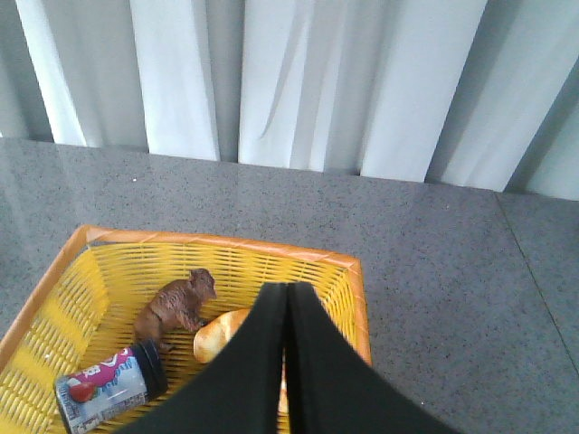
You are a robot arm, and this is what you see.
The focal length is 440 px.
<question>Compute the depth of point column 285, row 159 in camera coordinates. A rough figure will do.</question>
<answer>651mm</answer>
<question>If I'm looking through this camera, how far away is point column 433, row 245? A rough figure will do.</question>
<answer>574mm</answer>
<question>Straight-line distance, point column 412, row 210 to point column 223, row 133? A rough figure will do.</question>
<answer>288mm</answer>
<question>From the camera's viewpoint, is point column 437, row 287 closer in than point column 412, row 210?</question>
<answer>yep</answer>
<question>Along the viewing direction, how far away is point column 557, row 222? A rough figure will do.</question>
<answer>633mm</answer>
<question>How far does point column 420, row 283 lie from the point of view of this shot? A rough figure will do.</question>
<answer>525mm</answer>
